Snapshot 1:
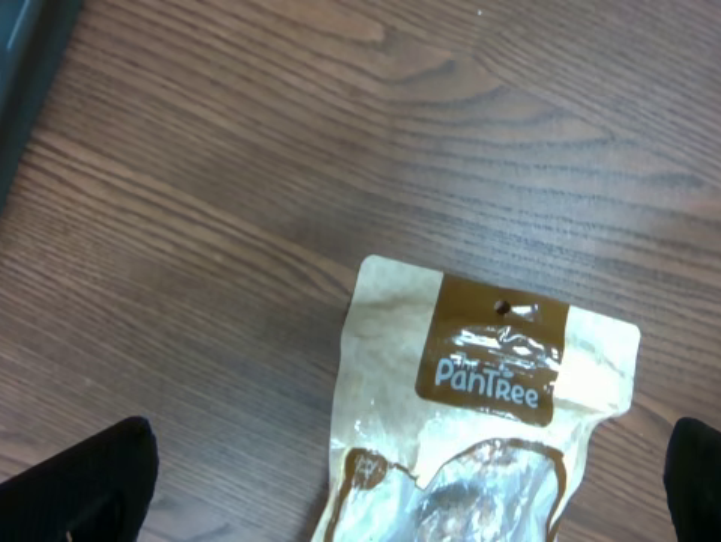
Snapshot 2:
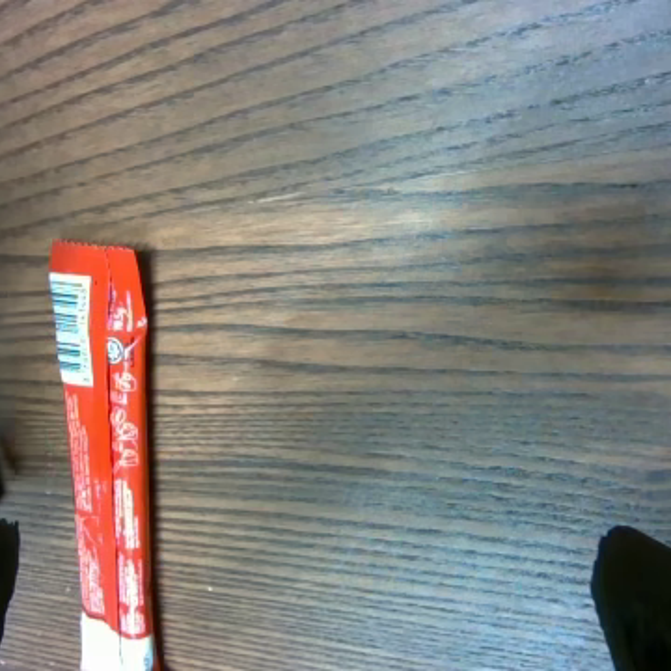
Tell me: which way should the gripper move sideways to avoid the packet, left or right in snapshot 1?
Left
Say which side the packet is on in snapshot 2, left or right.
Left
